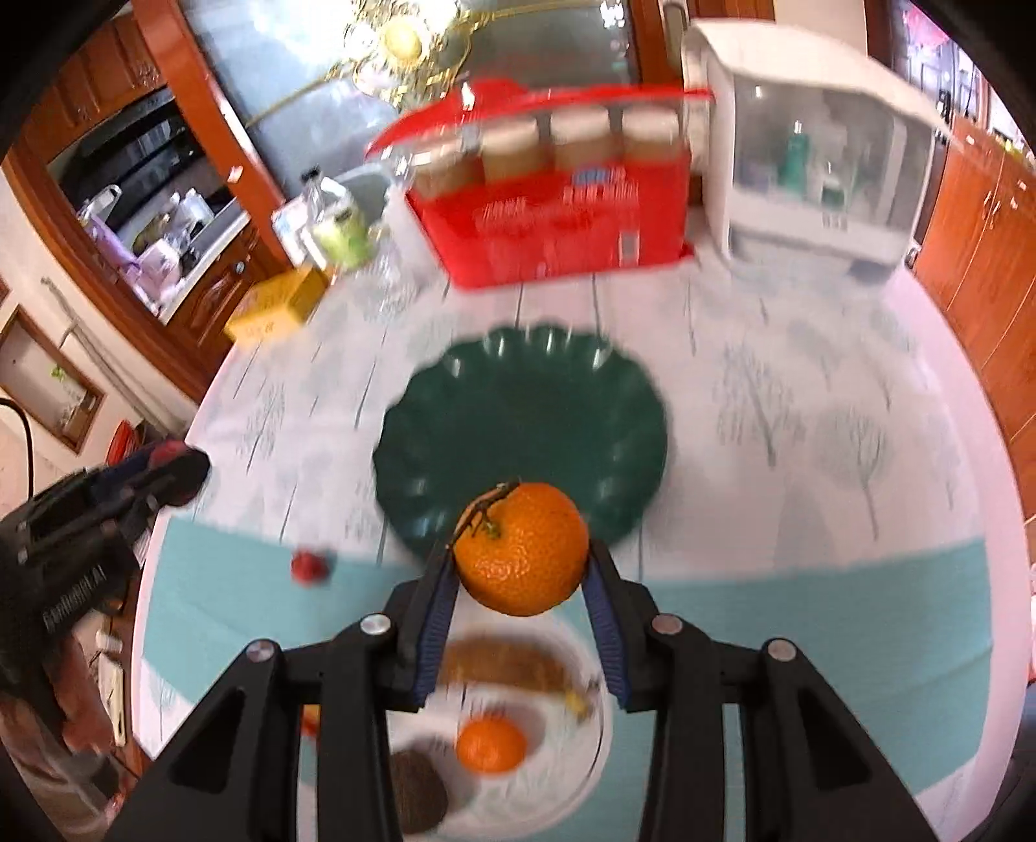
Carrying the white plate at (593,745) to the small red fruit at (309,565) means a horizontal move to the left in the frame.
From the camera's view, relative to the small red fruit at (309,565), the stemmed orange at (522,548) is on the right.
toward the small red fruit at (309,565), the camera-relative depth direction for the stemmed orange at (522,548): farther
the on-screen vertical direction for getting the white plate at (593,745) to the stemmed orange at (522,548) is up
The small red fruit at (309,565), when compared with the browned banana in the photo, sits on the left.
